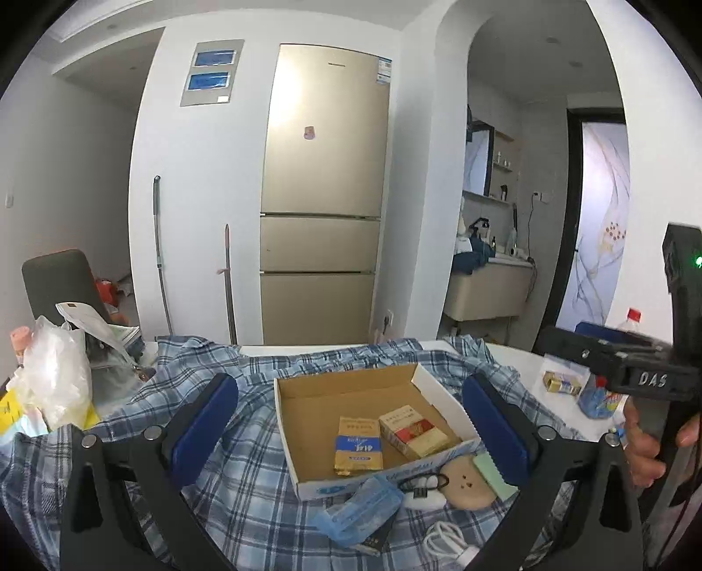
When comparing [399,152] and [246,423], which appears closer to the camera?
[246,423]

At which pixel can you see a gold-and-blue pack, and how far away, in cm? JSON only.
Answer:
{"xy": [358, 446], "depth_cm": 28.4}

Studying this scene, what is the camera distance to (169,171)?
1.210m

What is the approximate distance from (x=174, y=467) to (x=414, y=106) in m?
1.714

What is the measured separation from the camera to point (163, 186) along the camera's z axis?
1229 millimetres

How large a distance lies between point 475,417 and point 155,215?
1773mm

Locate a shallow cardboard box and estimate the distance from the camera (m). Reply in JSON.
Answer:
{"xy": [351, 387], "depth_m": 0.408}

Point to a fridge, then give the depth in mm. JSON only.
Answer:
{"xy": [325, 198], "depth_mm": 1068}

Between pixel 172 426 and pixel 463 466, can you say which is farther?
pixel 463 466

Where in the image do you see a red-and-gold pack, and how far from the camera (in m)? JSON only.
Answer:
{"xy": [413, 433], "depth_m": 0.306}

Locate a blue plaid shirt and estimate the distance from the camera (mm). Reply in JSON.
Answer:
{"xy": [246, 475], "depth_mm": 241}

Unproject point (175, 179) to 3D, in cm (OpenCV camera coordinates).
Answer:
(-104.1, -69.1, 124.1)

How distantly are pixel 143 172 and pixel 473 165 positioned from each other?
240.3cm

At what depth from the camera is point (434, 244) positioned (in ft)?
4.487

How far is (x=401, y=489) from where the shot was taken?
0.808ft

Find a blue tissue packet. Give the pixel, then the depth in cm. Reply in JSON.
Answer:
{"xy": [362, 512], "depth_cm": 17.6}

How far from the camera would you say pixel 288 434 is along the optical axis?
12.28 inches

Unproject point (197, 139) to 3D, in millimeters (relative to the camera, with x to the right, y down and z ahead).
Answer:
(-902, -921, 1196)

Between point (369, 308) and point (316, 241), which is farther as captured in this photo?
point (369, 308)

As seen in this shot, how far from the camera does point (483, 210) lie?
1865 mm

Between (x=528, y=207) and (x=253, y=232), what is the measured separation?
2.113 meters

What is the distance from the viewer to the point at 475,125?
1.685 m

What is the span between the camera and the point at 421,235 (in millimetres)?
1332
